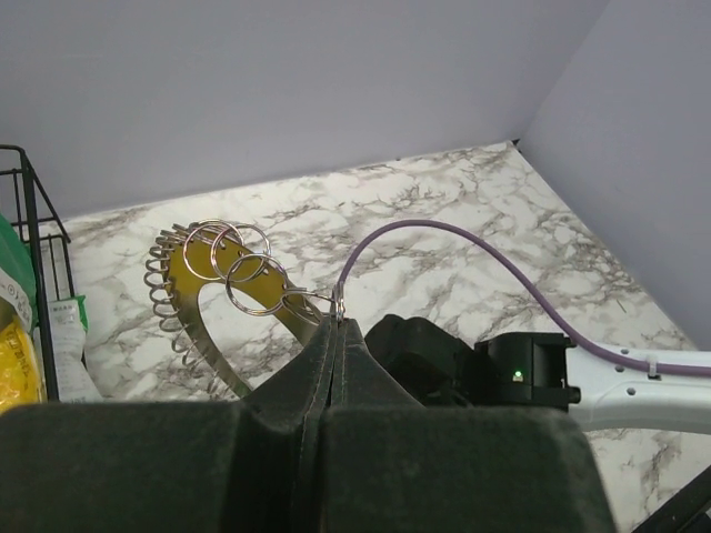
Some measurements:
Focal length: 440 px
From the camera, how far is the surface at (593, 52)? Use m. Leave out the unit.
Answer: 0.84
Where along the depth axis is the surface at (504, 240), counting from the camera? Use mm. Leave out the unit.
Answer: 822
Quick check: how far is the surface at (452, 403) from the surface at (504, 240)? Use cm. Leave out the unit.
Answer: 54
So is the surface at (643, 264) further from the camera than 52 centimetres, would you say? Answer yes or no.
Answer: Yes.
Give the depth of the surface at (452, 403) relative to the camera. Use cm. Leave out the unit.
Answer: 35
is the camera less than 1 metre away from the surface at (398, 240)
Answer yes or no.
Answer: Yes.
